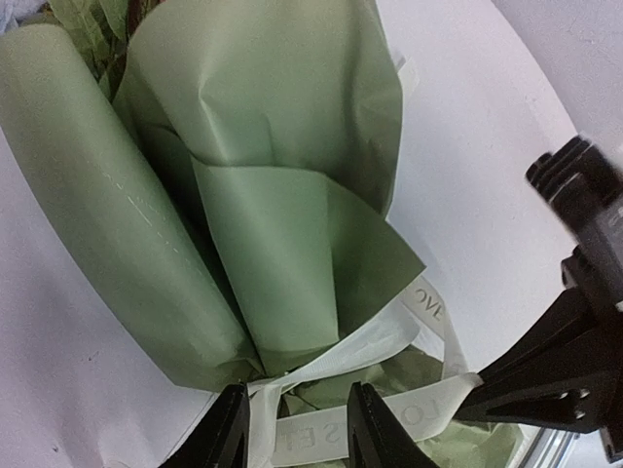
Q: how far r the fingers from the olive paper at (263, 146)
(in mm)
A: Estimated at 81 millimetres.
